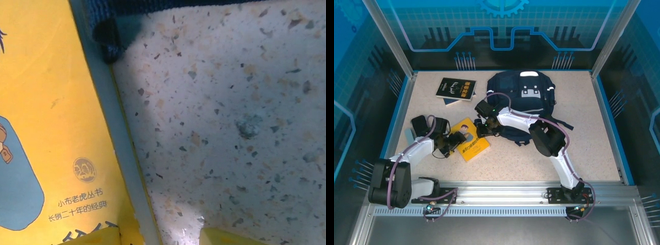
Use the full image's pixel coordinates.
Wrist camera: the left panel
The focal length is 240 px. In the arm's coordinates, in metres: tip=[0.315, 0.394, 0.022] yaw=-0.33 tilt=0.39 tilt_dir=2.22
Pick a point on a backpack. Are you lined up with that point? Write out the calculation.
Backpack: at (106, 31)
Spot straight below the gripper: (163, 231)
Error right in the picture ≈ -0.016 m
Error up in the picture ≈ 0.076 m
Picture right, in the arm's axes = (cos(yaw), sin(yaw)) = (cos(-0.33), sin(-0.33)) = (0.946, -0.324)
Picture up, in the arm's axes = (-sin(yaw), cos(yaw)) = (0.324, 0.946)
Move = error right · picture right + error up · picture up = -0.016 · (0.946, -0.324) + 0.076 · (0.324, 0.946) = (0.009, 0.077) m
Goal = tip + move = (0.315, 0.394) + (0.009, 0.077) = (0.324, 0.471) m
Length of the move = √(0.009² + 0.077²) = 0.078 m
Lined up (within 0.02 m)? 0.078 ≥ 0.02, so no
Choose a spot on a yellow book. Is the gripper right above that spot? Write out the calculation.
Yellow book: at (26, 123)
Spot straight below the gripper: (163, 231)
Error right in the picture ≈ -0.050 m
Error up in the picture ≈ 0.045 m
Picture right, in the arm's axes = (cos(yaw), sin(yaw)) = (cos(-0.33), sin(-0.33)) = (0.946, -0.324)
Picture up, in the arm's axes = (-sin(yaw), cos(yaw)) = (0.324, 0.946)
Move = error right · picture right + error up · picture up = -0.050 · (0.946, -0.324) + 0.045 · (0.324, 0.946) = (-0.033, 0.059) m
Goal = tip + move = (0.315, 0.394) + (-0.033, 0.059) = (0.282, 0.453) m
Length of the move = √((-0.033)² + 0.059²) = 0.068 m
Lined up (within 0.02 m)? 0.068 ≥ 0.02, so no
